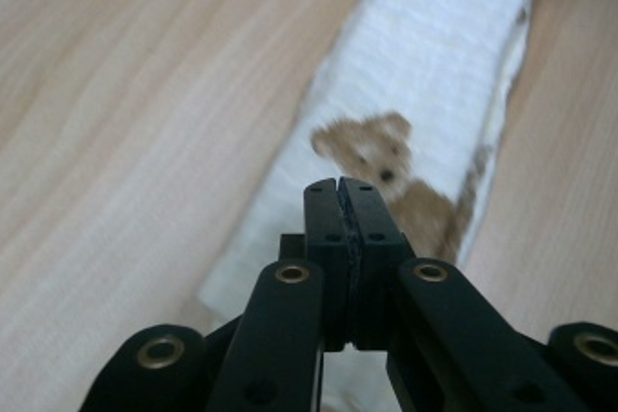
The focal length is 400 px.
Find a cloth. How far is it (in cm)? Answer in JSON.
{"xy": [400, 118], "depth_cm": 16.7}
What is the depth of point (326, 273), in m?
0.084
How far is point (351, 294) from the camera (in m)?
0.085
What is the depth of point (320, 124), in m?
0.164
